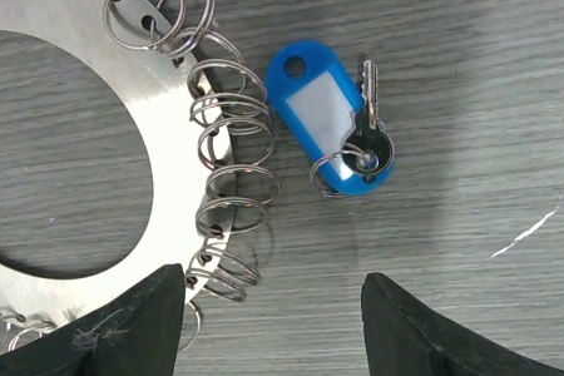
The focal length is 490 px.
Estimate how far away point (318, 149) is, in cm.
14.3
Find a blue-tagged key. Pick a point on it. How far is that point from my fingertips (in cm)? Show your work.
Where the fingertips would meet: at (271, 276), depth ~ 14.9 cm
Blue-tagged key: at (326, 110), depth ~ 13.7 cm
Ahead = object depth - fingertip depth = 13.7 - 14.9 = -1.2 cm
Right of the fingertips ~ 1.6 cm
Down from the fingertips ~ -4.7 cm
Distance = sqrt(ahead**2 + right**2 + down**2) = sqrt((-1.2)**2 + 1.6**2 + (-4.7)**2) = 5.1 cm
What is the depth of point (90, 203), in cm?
16.7
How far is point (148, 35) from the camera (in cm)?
13.9
